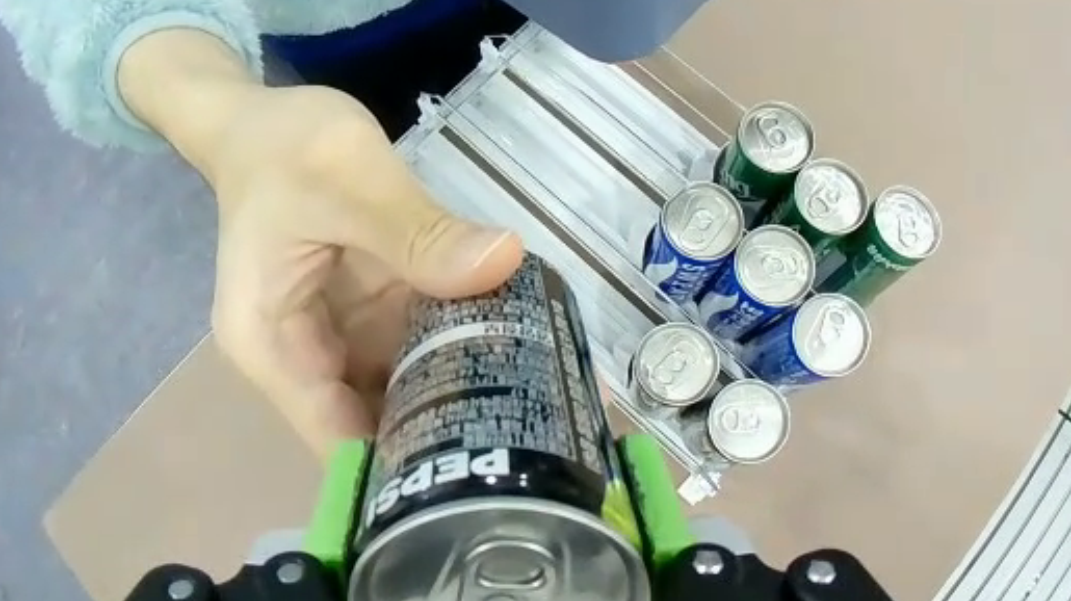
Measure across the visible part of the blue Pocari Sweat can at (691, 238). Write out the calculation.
Actual span ~ 4.8 cm
Endpoints: (662, 213), (720, 263)
Span in pixels = sqrt((720 - 662)**2 + (263 - 213)**2) = 77 px
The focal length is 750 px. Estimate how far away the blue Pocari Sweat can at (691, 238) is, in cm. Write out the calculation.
Depth = focal length * actual span / span in pixels = 750 * 4.8 / 77 = 46.8 cm
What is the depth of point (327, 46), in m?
0.714
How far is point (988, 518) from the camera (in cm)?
50.1
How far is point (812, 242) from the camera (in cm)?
46.2
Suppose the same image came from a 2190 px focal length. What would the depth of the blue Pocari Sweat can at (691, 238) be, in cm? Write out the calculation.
Depth = focal length * actual span / span in pixels = 2190 * 4.8 / 77 = 136.5 cm
